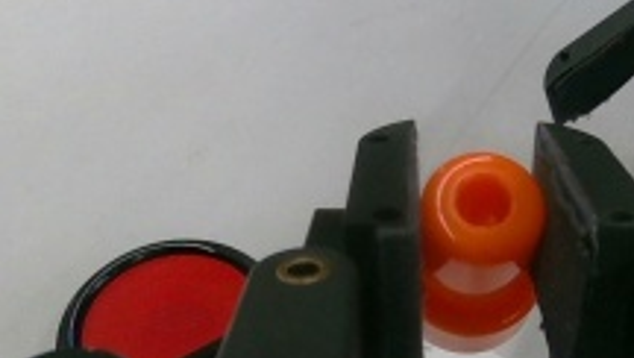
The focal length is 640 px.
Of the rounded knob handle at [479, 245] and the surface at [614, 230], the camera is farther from the rounded knob handle at [479, 245].
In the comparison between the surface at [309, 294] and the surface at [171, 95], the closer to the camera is the surface at [309, 294].
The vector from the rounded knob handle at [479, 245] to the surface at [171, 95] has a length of 0.232 m.
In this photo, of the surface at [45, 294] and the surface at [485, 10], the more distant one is the surface at [485, 10].
